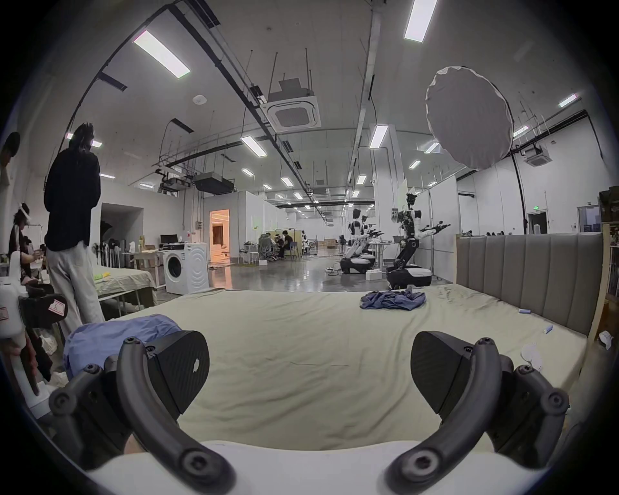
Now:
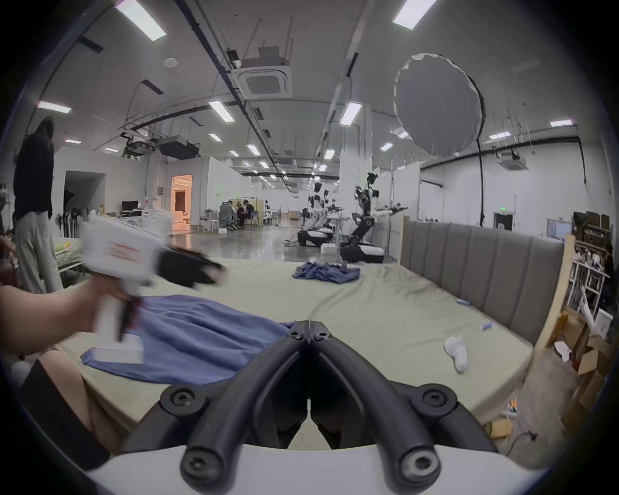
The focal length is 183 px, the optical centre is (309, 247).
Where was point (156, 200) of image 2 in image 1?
[194, 234]
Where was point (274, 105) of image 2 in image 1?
[303, 137]
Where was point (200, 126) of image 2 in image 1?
[232, 162]
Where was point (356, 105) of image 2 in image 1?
[382, 128]
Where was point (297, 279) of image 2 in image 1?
[366, 309]
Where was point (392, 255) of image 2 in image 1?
[437, 274]
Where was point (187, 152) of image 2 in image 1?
[223, 188]
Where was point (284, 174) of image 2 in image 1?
[318, 203]
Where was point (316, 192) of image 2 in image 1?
[356, 219]
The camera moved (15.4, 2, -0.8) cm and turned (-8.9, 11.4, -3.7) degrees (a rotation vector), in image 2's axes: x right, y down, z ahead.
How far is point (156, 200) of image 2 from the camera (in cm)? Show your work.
In image 1: (194, 234)
Lens distortion: too large to triangulate
Depth ≈ 579.6 cm
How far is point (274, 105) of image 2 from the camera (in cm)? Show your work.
In image 1: (303, 137)
Lens distortion: too large to triangulate
Depth ≈ 575.5 cm
